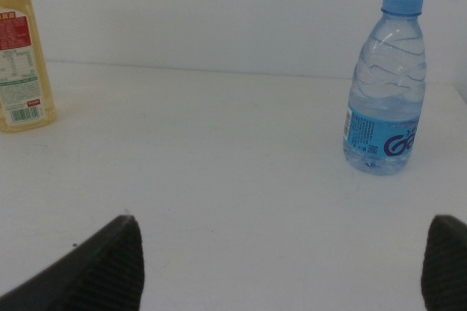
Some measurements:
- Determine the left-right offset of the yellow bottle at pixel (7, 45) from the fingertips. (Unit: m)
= 0.243 left
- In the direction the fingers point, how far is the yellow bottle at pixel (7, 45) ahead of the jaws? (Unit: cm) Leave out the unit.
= 33.2
